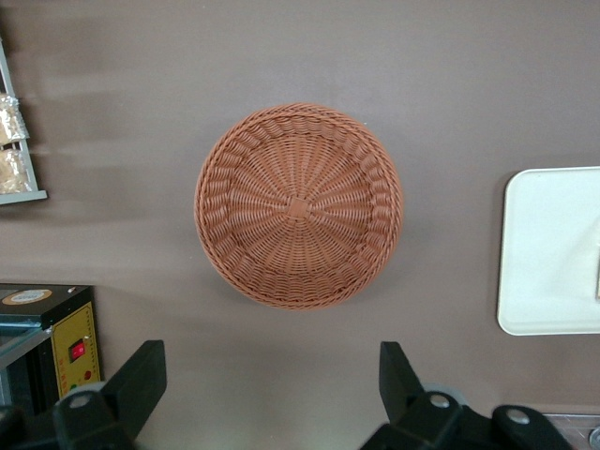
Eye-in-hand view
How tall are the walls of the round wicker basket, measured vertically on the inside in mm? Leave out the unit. 46
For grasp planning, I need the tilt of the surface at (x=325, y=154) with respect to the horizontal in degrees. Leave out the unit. 1
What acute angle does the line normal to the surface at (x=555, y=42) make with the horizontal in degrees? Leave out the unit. 90
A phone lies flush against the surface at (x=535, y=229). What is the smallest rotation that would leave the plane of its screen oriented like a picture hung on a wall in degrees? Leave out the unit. 90
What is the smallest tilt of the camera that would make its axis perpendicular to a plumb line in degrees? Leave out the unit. 79
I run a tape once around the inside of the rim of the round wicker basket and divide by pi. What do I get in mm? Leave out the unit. 275
